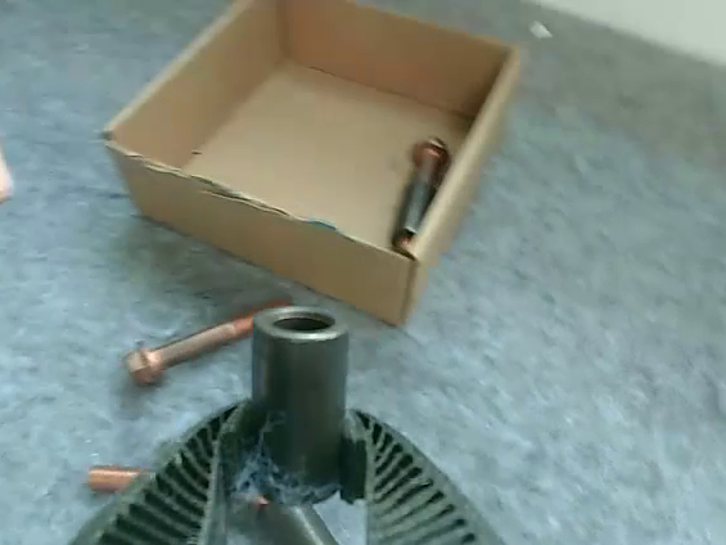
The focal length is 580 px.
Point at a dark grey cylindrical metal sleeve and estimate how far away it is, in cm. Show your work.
Location: (298, 341)
Opposite edges: (253, 404), (345, 404)
Size in the image = 345 - 253 = 92 px
Real size: about 1.7 cm
Distance = focal length * real size / size in the image = 580 * 1.7 / 92 = 10.7 cm
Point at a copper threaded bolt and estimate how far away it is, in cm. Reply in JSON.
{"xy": [104, 478], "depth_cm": 21.7}
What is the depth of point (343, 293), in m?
0.261
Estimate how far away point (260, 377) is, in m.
0.104
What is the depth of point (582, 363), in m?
0.251
